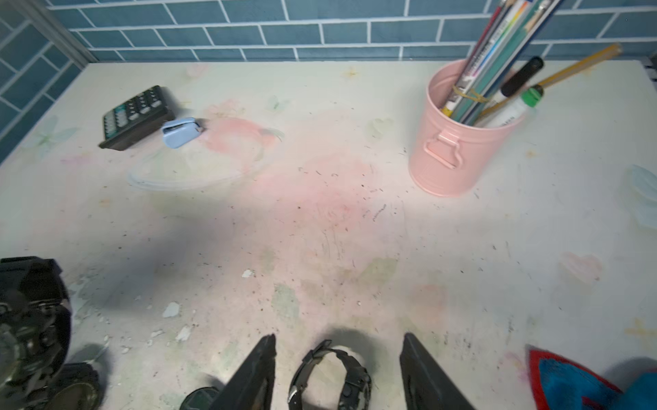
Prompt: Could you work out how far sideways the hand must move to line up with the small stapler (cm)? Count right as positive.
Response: -26.5

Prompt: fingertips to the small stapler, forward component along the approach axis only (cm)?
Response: 34.9

